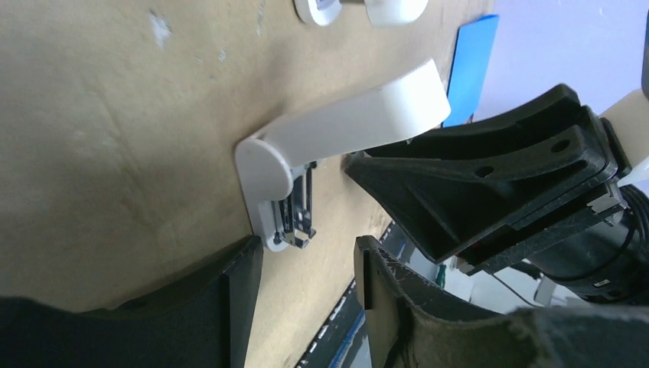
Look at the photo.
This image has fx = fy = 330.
Q: Is the point at (340, 100) farther from the camera than the point at (408, 179)?
A: No.
Q: Measure how far the point at (77, 153) and the point at (406, 229) are from each other. Report lengths in inches.
A: Best guess: 6.7 inches.
Q: Estimate the camera's range to the point at (77, 153). Report lengths in inches.
A: Close to 3.1 inches.
Q: Which is the more faraway one, the point at (598, 90) or the point at (300, 228)?
A: It's the point at (598, 90).
Q: If I'm looking through this camera, how far away is the point at (19, 195)? Report lengths in inches.
A: It's roughly 2.8 inches from the lens.
Q: How far away does the point at (406, 229) sit from the point where this was shot? Report lengths in inches.
A: Estimated at 8.0 inches.
Q: how far is it the point at (19, 195) to the point at (408, 179)
Report lengths in inches.
A: Around 6.5 inches.
Q: how far between the point at (300, 228) and the point at (598, 90)
Report lengths in inches.
A: Just about 27.2 inches.
